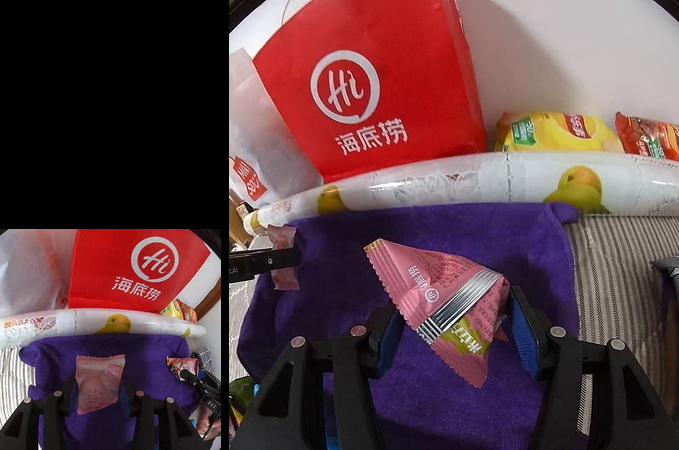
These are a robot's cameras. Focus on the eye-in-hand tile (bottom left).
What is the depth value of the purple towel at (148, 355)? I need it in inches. About 8.1 in.
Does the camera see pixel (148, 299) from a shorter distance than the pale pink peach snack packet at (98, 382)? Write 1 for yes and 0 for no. 0
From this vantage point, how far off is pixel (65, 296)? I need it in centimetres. About 18.8 cm.
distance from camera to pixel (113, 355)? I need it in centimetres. About 17.4 cm.
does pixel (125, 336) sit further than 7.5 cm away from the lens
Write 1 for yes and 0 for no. 1
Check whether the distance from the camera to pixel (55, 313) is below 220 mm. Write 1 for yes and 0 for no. 1
